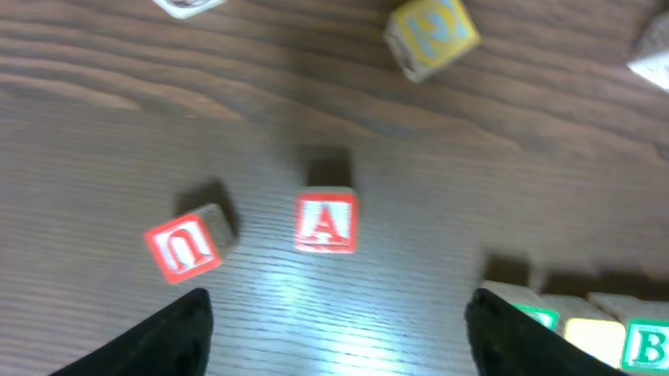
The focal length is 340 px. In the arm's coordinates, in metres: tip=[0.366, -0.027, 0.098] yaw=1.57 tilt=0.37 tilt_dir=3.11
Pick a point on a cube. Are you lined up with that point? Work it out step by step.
Cube: pixel (326, 204)
Where the gripper would land: (332, 241)
Offset right in the picture ≈ -0.004 m
Offset up in the picture ≈ 0.019 m
Picture right, in the arm's axes = (cos(yaw), sin(yaw)) = (cos(1.57), sin(1.57)) = (0.001, 1.000)
Picture up, in the arm's axes = (-sin(yaw), cos(yaw)) = (-1.000, 0.001)
Move = offset right × picture right + offset up × picture up = -0.004 × (0.001, 1.000) + 0.019 × (-1.000, 0.001) = (-0.019, -0.004) m
Goal = tip + move = (0.366, -0.027) + (-0.019, -0.004) = (0.347, -0.031) m
Distance to move = √((-0.019)² + (-0.004)²) = 0.019 m
Lined up (within 0.02 m)? 0.019 < 0.02, so yes
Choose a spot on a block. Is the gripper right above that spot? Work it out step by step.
Block: pixel (189, 241)
Where the gripper would land: (332, 241)
Offset right in the picture ≈ -0.073 m
Offset up in the picture ≈ -0.001 m
Picture right, in the arm's axes = (cos(yaw), sin(yaw)) = (cos(1.57), sin(1.57)) = (0.001, 1.000)
Picture up, in the arm's axes = (-sin(yaw), cos(yaw)) = (-1.000, 0.001)
Move = offset right × picture right + offset up × picture up = -0.073 × (0.001, 1.000) + (-0.001) × (-1.000, 0.001) = (0.001, -0.073) m
Goal = tip + move = (0.366, -0.027) + (0.001, -0.073) = (0.367, -0.100) m
Distance to move = √(0.001² + (-0.073)²) = 0.073 m
Lined up (within 0.02 m)? 0.073 ≥ 0.02, so no
